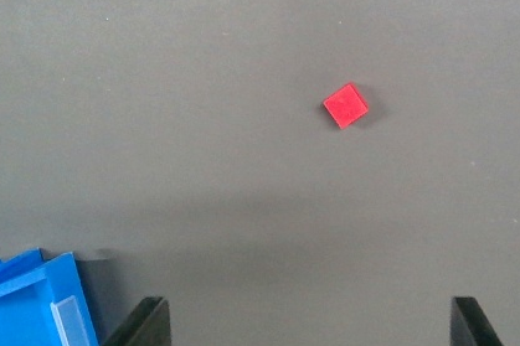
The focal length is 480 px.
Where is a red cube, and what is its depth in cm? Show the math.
Location: (346, 106)
Edges: (331, 116), (360, 95)
Size in the image = √((360 − 331)² + (116 − 95)²) = 36 px
Physical size ≈ 4.1 cm
Depth = focal length × physical size ÷ size in the image = 480 × 4.1 ÷ 36 = 54.7 cm
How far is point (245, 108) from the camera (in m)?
0.568
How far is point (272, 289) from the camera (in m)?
0.611
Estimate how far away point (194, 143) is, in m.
0.581
